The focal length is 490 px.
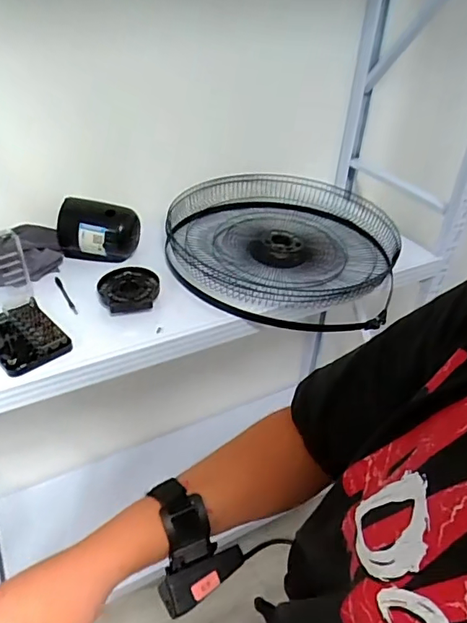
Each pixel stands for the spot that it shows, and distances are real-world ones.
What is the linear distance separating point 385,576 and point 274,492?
185mm

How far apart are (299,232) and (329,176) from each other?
0.847m

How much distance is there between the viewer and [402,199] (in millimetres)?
1546

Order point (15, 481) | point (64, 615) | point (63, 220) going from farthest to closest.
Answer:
point (15, 481)
point (63, 220)
point (64, 615)

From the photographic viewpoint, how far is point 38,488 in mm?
1488

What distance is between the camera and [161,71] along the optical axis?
92.3 cm

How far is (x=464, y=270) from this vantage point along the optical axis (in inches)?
46.86

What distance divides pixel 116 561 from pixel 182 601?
64 millimetres

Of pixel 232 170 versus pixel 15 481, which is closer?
pixel 15 481

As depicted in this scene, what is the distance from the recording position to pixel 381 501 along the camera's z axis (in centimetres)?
28.8

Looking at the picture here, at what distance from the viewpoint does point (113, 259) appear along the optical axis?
1033 mm

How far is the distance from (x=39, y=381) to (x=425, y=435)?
25.53 inches

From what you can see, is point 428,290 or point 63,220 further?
point 428,290

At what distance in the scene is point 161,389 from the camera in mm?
1467

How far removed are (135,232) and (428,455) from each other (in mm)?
823

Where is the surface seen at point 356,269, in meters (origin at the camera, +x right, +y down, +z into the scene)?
(0.264, -0.091, 1.052)

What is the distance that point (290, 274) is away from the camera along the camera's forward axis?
1032mm

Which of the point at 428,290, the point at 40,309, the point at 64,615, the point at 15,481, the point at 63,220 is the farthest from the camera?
the point at 15,481

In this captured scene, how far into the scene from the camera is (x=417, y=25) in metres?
1.158

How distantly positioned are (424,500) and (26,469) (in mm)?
1401

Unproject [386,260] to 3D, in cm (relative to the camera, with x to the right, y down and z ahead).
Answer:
(33.4, -11.1, 106.5)

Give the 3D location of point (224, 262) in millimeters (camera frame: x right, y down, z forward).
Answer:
(-18, -99, 985)

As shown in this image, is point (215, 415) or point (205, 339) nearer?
point (205, 339)
